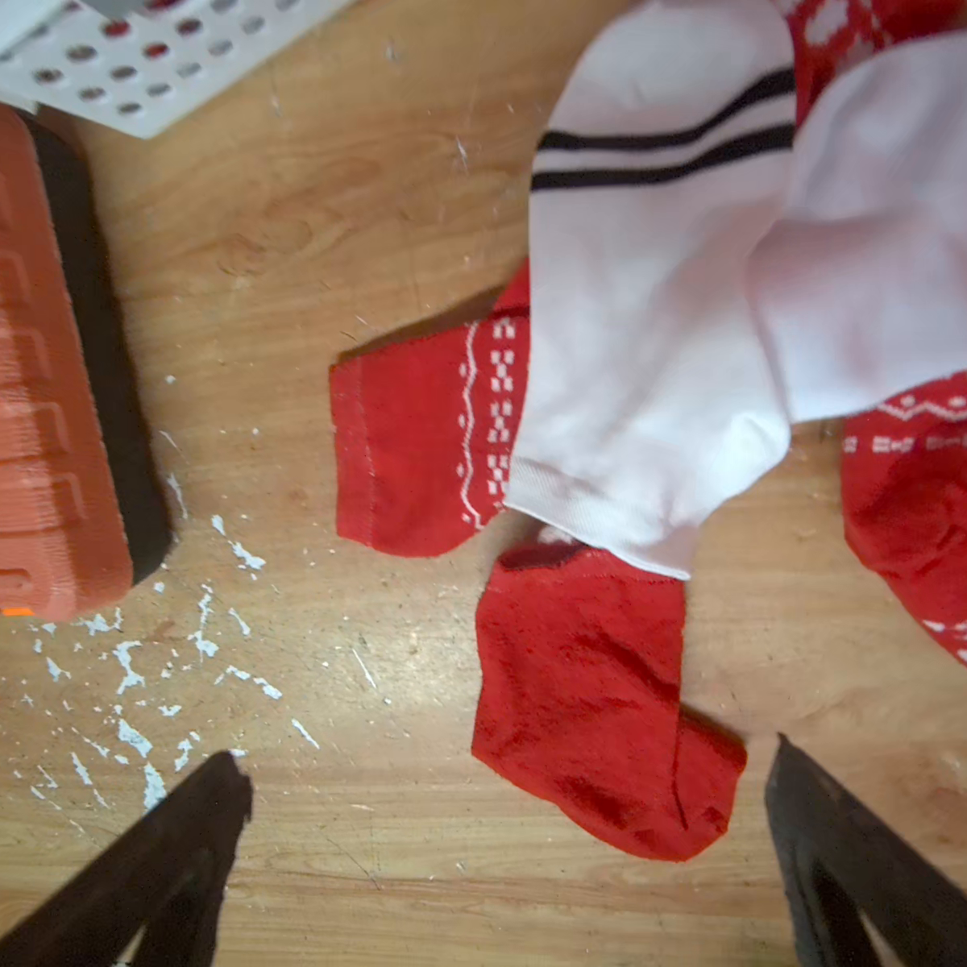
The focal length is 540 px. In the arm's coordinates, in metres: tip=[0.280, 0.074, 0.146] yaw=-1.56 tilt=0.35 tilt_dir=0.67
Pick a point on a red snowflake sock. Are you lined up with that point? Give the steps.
Red snowflake sock: pixel (586, 730)
Spot straight below the gripper: (579, 551)
Gap right in the picture ~ 0.005 m
Gap up in the picture ~ -0.072 m
Picture right, in the arm's axes = (cos(yaw), sin(yaw)) = (cos(-1.56), sin(-1.56)) = (0.011, -1.000)
Picture up, in the arm's axes = (-sin(yaw), cos(yaw)) = (1.000, 0.011)
Move = gap right * picture right + gap up * picture up = 0.005 * (0.011, -1.000) + (-0.072) * (1.000, 0.011) = (-0.072, -0.006) m
Goal = tip + move = (0.280, 0.074) + (-0.072, -0.006) = (0.208, 0.068) m
Length of the move = sqrt((-0.072)**2 + (-0.006)**2) = 0.072 m
Lined up (within 0.02 m)? 0.072 >= 0.02, so no
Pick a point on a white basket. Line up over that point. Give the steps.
White basket: pixel (134, 72)
Spot straight below the gripper: (579, 551)
Gap right in the picture ~ -0.154 m
Gap up in the picture ~ 0.159 m
Picture right, in the arm's axes = (cos(yaw), sin(yaw)) = (cos(-1.56), sin(-1.56)) = (0.011, -1.000)
Picture up, in the arm's axes = (-sin(yaw), cos(yaw)) = (1.000, 0.011)
Move = gap right * picture right + gap up * picture up = -0.154 * (0.011, -1.000) + 0.159 * (1.000, 0.011) = (0.157, 0.156) m
Goal = tip + move = (0.280, 0.074) + (0.157, 0.156) = (0.437, 0.230) m
Length of the move = sqrt(0.157**2 + 0.156**2) = 0.221 m
Lined up before moving (within 0.02 m)? 0.221 >= 0.02, so no
